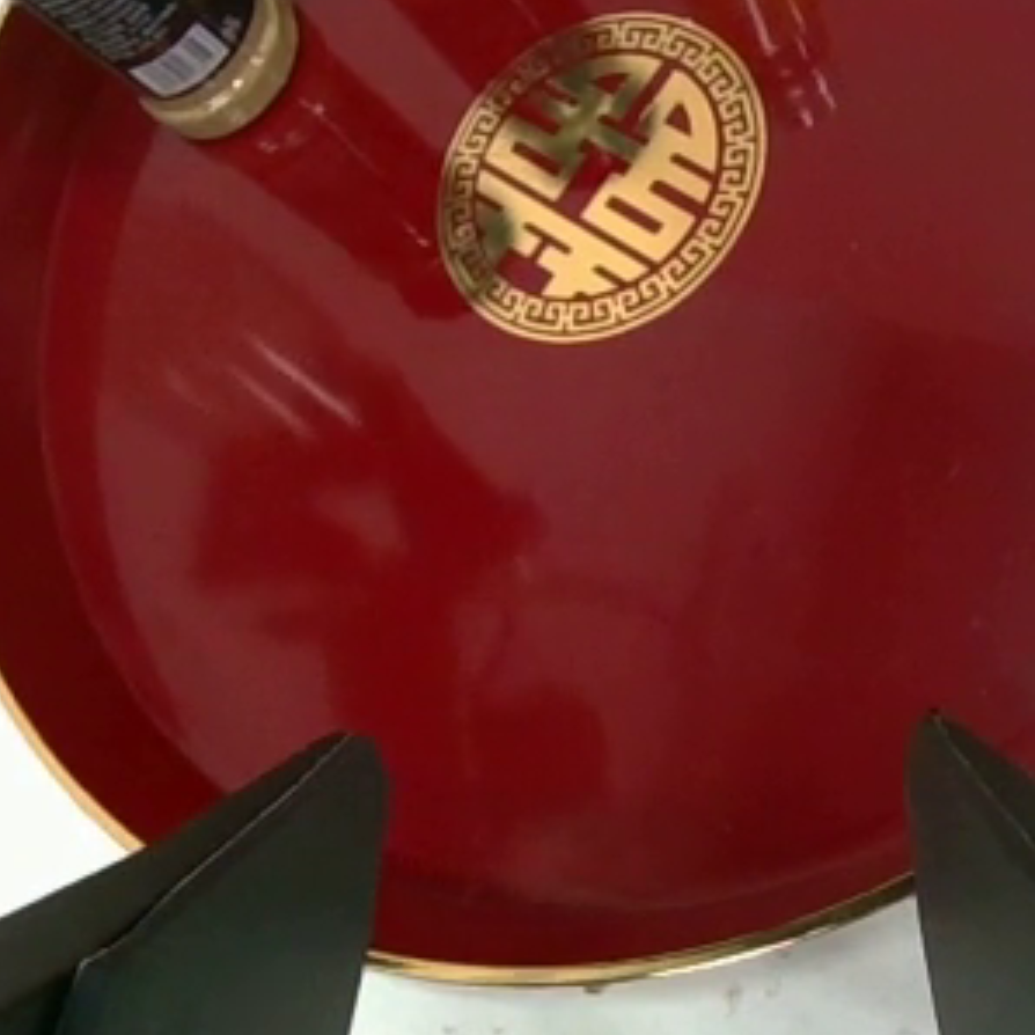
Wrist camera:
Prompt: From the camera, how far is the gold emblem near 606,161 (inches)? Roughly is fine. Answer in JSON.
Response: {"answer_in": 10}

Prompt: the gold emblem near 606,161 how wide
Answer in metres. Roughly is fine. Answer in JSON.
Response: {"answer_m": 0.07}

